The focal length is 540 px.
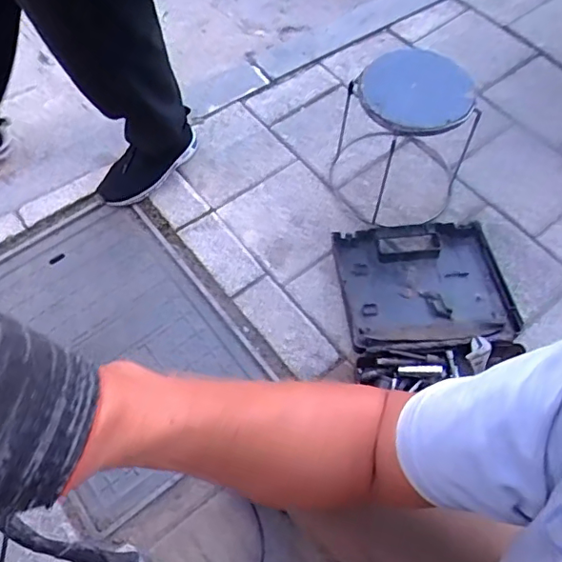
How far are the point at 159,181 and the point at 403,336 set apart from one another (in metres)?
0.643

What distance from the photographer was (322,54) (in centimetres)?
145.5

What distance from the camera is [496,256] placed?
1.167m

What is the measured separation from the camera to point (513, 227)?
119.4cm

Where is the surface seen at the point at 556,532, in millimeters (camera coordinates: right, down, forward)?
(149, 136, 294)

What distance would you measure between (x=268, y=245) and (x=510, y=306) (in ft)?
1.675

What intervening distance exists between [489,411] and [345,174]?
0.989m

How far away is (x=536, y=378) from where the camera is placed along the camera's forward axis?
0.326 metres

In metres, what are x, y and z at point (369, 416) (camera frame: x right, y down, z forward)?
(0.064, 0.099, 0.398)

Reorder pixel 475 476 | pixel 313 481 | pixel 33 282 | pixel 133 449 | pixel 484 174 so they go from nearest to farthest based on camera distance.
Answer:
pixel 133 449
pixel 475 476
pixel 313 481
pixel 33 282
pixel 484 174

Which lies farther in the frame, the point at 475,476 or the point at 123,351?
the point at 123,351

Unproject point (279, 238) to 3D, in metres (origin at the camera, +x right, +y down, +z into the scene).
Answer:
(-0.003, -0.092, 1.187)

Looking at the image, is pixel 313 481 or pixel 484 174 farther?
pixel 484 174

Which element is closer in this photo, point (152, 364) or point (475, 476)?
point (475, 476)

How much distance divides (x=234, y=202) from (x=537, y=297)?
67.7 centimetres

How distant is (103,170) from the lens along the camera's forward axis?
4.154ft

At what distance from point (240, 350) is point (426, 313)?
373mm

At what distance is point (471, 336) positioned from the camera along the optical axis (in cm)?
101.4

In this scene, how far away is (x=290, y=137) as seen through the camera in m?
1.297

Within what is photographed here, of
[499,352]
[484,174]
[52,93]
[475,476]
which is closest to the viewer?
[475,476]

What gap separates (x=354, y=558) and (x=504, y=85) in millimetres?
1278

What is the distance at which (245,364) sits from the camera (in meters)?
1.081

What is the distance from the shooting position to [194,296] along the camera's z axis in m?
1.123
